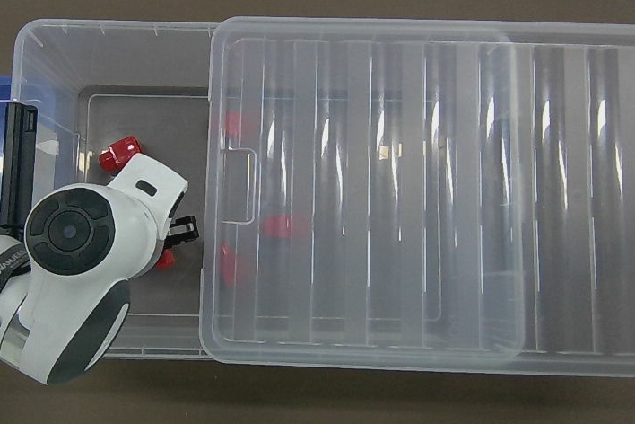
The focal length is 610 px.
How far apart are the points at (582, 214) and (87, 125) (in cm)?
63.9
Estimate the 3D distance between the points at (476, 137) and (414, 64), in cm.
10.8
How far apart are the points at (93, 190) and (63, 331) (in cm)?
11.7
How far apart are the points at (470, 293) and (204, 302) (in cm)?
29.0
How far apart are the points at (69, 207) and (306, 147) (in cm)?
30.1
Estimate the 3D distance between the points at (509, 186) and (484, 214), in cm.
4.7
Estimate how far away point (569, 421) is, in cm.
82.2
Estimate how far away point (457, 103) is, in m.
0.694
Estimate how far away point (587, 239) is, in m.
0.671
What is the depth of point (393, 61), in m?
0.701
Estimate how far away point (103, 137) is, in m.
0.872
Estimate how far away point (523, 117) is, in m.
0.692
